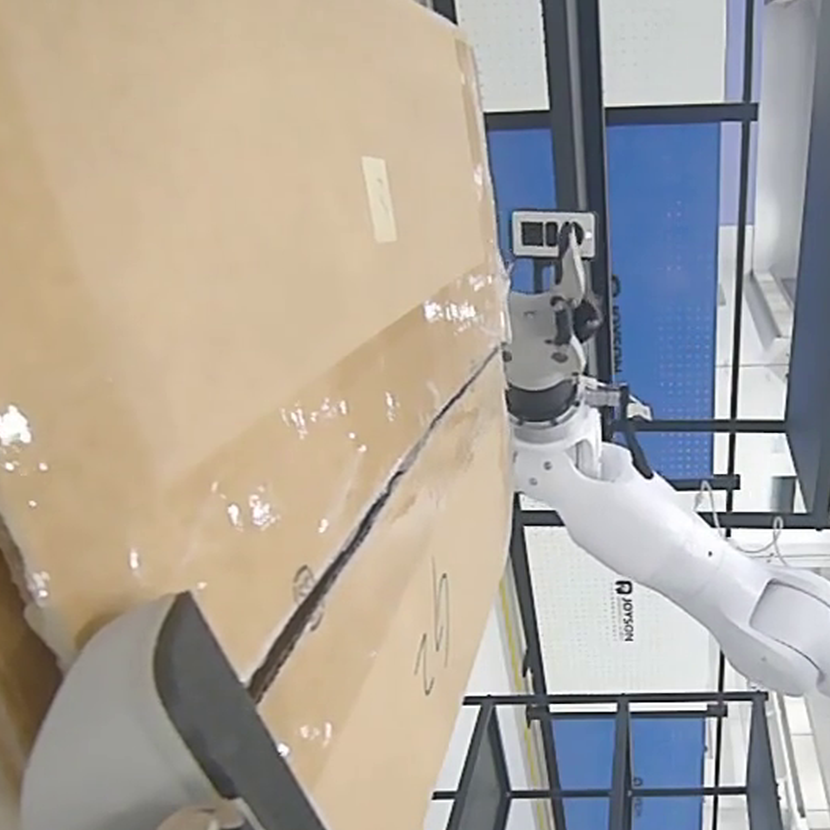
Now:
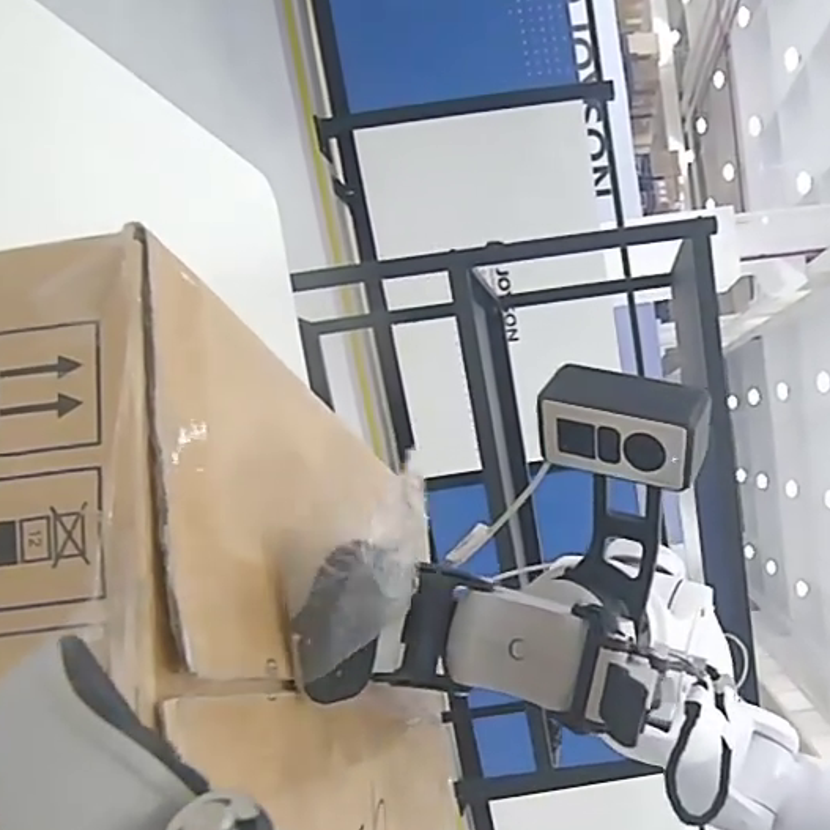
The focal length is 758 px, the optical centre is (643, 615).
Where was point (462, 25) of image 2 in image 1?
out of view
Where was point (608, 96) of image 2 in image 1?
out of view
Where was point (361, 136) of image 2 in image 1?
out of view
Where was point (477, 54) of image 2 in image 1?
out of view
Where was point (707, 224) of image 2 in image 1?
out of view
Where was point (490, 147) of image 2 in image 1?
out of view
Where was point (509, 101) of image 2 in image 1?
out of view
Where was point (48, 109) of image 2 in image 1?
out of view
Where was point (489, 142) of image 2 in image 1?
out of view
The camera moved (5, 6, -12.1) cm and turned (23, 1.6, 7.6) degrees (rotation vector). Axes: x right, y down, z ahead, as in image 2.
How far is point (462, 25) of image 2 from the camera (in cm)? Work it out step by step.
In image 1: out of view, so can't triangulate
Depth by eye ≈ 271.7 cm
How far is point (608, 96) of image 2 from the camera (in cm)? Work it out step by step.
In image 1: out of view, so can't triangulate
Depth by eye ≈ 285.0 cm
